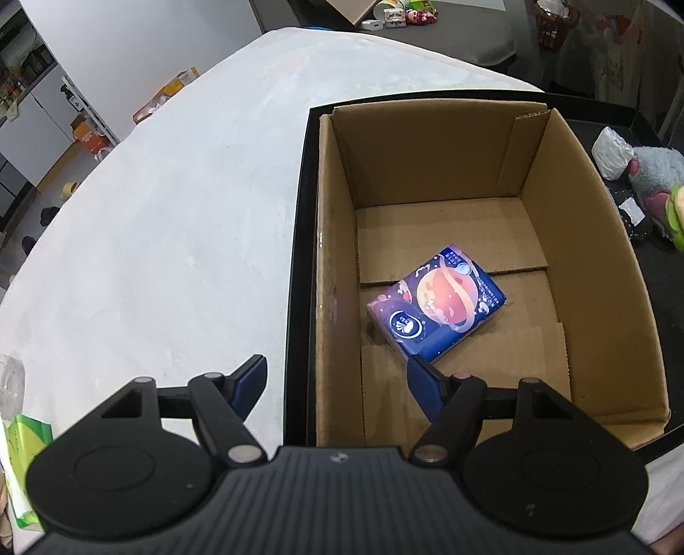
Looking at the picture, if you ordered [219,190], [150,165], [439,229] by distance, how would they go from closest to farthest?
1. [439,229]
2. [219,190]
3. [150,165]

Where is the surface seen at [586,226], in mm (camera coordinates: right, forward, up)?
(139, 135, 33)

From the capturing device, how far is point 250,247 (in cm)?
26.4

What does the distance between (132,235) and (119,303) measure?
0.298 feet

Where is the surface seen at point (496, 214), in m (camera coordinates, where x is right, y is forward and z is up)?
(0.121, 0.217, 0.054)

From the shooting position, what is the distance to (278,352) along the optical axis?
0.710 ft

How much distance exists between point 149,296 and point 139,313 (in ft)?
0.064

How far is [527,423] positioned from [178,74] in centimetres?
157.6

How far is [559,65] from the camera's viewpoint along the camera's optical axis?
50.9 cm

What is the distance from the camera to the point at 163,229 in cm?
30.6

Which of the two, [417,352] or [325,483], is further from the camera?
[417,352]

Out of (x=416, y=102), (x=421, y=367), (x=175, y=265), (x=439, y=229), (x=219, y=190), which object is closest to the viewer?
(x=421, y=367)

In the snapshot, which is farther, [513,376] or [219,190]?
[219,190]

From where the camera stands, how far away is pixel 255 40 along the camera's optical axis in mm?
501

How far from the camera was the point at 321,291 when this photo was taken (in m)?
0.123

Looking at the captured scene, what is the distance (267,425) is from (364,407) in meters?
0.068

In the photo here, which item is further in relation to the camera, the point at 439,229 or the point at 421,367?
the point at 439,229

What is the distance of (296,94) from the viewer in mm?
361

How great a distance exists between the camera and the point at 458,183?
0.216 m

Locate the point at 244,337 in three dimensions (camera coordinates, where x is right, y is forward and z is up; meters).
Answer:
(-0.069, 0.227, -0.039)

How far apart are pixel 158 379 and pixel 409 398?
200 millimetres

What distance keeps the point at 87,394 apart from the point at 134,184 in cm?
29.0

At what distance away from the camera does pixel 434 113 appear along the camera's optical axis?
0.165 metres
